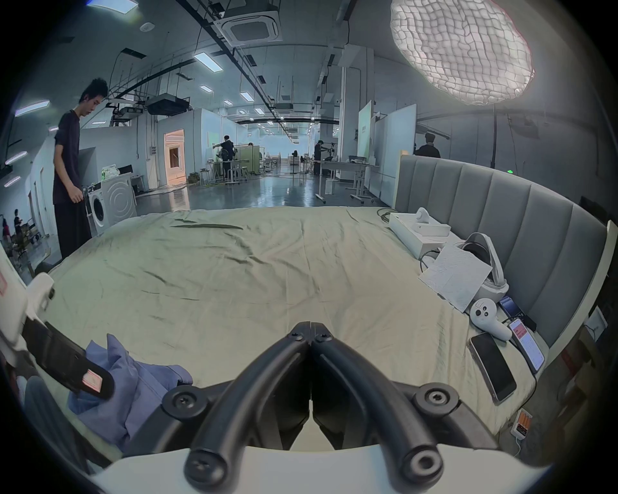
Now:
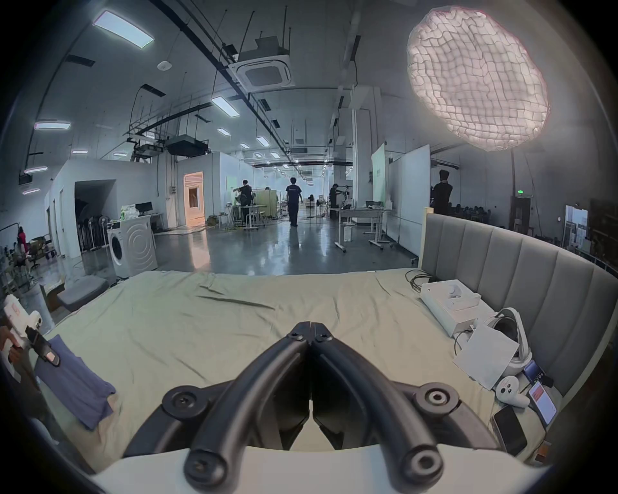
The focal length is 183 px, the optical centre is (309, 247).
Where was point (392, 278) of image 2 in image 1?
[363, 212]
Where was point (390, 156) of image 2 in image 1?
[377, 115]
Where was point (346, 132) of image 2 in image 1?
[334, 90]
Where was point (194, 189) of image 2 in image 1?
[175, 149]
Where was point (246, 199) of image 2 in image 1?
[227, 154]
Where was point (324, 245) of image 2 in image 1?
[306, 198]
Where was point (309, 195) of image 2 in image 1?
[293, 151]
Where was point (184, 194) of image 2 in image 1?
[165, 154]
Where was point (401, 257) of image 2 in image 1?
hidden
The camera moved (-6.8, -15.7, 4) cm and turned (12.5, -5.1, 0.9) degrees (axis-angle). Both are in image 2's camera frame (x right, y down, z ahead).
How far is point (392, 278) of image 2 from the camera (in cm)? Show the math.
Match in image 1: (363, 212)
Lens distortion: too large to triangulate
Depth ≈ 93.3 cm
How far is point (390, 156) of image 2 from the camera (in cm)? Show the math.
Match in image 1: (377, 115)
Lens distortion: too large to triangulate
Depth ≈ 378.9 cm
